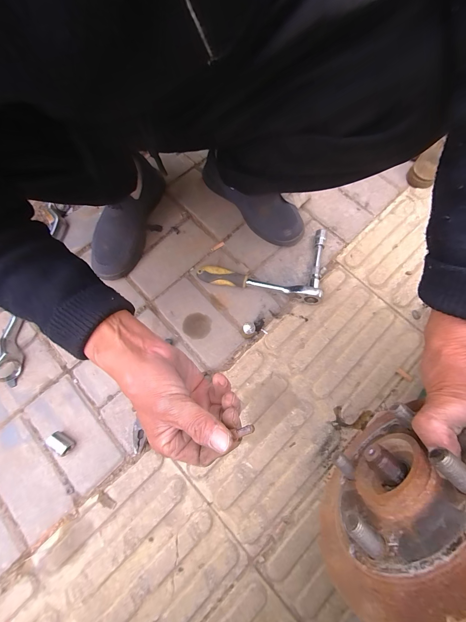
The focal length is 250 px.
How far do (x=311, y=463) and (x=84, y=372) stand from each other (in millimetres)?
453

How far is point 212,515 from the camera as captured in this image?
41.7cm

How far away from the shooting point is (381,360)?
1.601ft

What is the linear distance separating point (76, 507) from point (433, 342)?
0.57m

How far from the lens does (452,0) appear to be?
0.16m

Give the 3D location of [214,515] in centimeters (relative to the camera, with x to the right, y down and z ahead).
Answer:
(-3.2, 34.2, 41.7)

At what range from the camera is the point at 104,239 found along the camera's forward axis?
1.668ft

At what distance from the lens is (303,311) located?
514 mm

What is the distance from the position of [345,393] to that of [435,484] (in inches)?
12.73

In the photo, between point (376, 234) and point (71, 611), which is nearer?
point (71, 611)

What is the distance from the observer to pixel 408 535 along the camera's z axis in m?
0.15

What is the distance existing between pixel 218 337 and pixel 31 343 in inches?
14.96

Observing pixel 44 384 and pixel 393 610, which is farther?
pixel 44 384

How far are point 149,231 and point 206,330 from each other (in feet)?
0.89

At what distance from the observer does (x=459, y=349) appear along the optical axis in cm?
18.2

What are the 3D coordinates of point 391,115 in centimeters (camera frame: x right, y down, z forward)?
(13.3, -16.4, 20.9)

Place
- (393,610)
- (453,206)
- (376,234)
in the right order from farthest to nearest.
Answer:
(376,234) > (453,206) > (393,610)

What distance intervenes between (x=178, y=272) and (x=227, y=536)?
0.49m

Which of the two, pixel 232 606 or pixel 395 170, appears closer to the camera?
pixel 232 606

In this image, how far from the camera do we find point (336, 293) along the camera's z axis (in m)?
0.53

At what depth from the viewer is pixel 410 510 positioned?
160 millimetres

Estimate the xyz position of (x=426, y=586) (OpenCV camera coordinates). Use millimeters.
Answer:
(100, 142, 129)

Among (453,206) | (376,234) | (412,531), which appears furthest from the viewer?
(376,234)
